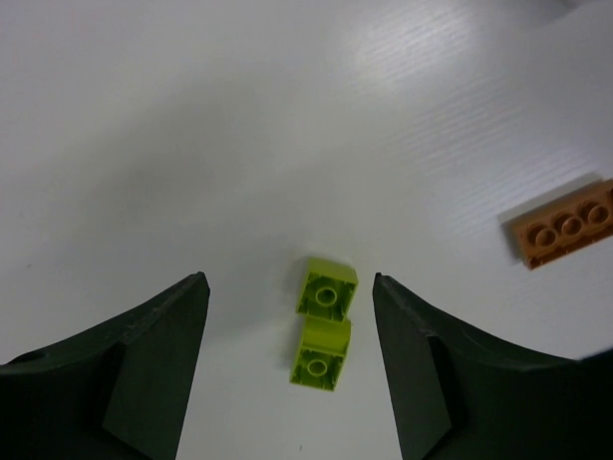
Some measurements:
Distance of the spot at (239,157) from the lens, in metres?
~0.233 m
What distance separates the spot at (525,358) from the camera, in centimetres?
~6.8 cm
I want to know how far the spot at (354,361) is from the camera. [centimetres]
~28.2 cm
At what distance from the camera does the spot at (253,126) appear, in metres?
~0.227 m
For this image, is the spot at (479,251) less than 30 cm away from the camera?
yep
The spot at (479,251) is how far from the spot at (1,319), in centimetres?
~33.4 cm
